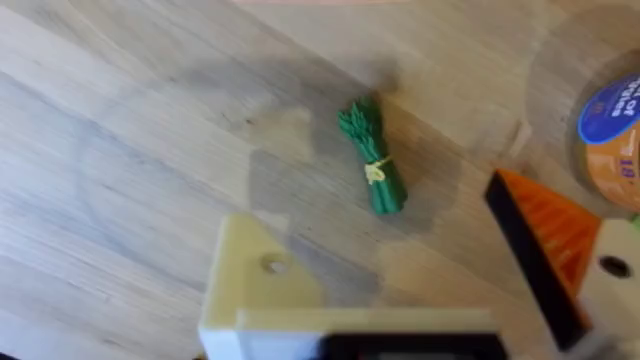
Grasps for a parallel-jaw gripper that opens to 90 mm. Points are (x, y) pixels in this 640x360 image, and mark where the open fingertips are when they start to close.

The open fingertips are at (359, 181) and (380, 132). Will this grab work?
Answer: No

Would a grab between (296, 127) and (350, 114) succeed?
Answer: No

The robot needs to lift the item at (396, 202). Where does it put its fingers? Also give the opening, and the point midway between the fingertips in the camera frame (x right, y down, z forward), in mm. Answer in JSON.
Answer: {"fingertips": [[345, 166], [394, 147]], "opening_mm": 44, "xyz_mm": [44, -23, 306]}

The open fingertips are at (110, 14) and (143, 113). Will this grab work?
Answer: Yes

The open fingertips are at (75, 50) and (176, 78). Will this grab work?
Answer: No

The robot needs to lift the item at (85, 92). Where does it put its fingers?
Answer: [[116, 14], [142, 115]]

